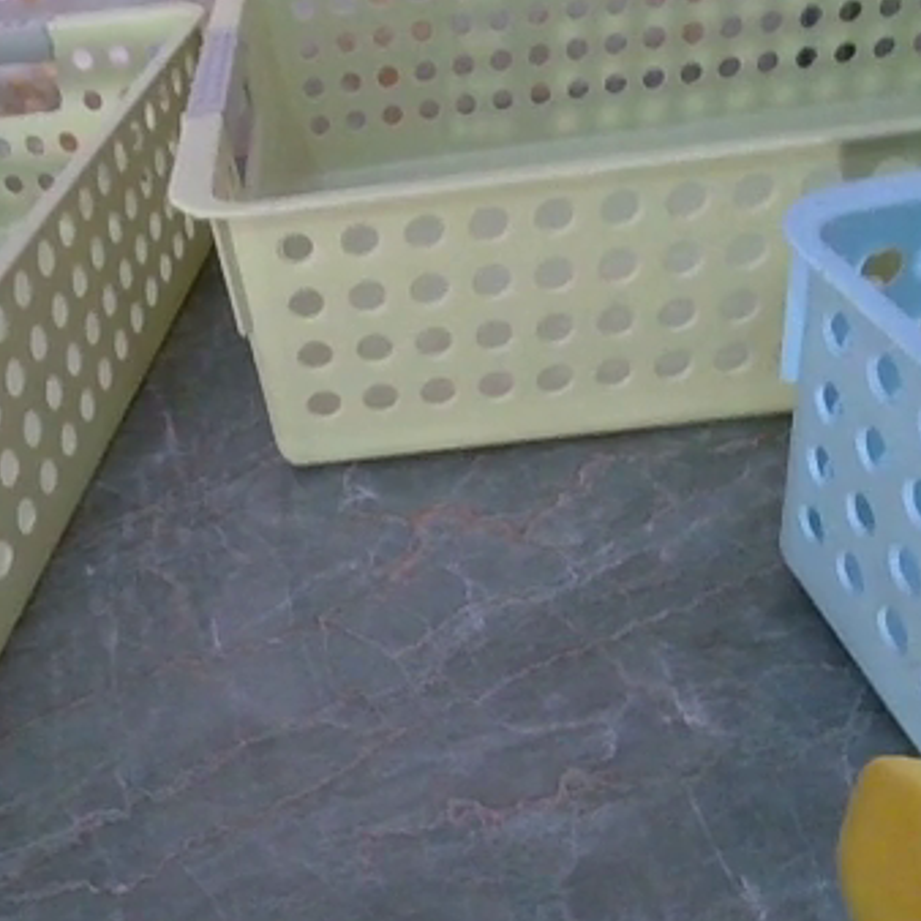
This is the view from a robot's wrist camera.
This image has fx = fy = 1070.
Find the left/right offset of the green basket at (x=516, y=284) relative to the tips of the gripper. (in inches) It comes to 1.9 inches right.
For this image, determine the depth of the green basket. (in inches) The camera is 10.0 inches from the green basket.
